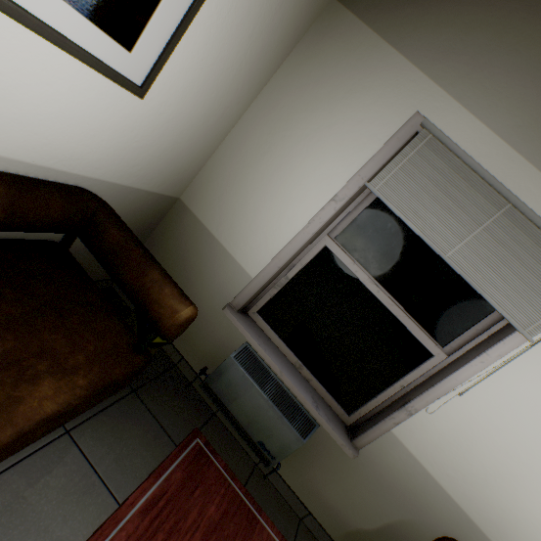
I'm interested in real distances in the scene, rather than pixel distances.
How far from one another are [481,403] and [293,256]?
1.45 m

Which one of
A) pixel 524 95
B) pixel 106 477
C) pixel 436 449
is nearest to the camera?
pixel 106 477

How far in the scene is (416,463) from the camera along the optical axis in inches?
80.3

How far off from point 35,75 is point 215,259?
1453 mm

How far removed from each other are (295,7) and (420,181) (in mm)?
1201

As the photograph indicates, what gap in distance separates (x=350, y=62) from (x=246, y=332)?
1.85 metres

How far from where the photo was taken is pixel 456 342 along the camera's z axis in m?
2.06

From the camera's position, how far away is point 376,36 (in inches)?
75.9

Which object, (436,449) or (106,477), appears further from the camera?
(436,449)

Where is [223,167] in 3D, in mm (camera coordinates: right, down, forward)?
(-346, -740, 2285)

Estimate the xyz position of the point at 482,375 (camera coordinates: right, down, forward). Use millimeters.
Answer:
(1256, 625, 1891)

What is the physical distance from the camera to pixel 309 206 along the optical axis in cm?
212

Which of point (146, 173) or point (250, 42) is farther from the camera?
point (146, 173)

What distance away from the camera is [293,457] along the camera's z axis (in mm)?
2299

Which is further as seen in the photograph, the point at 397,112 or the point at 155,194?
the point at 155,194

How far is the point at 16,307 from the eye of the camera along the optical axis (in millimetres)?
1299

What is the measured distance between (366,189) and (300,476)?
2.12 m

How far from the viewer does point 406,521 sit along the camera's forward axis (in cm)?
209

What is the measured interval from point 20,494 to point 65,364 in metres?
0.62

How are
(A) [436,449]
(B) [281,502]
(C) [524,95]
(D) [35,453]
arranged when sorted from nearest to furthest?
1. (D) [35,453]
2. (C) [524,95]
3. (A) [436,449]
4. (B) [281,502]

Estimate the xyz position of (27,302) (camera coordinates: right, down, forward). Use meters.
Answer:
(-1.09, 0.15, 1.36)

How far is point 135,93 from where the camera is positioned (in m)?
1.44

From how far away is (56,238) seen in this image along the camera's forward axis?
5.85 feet
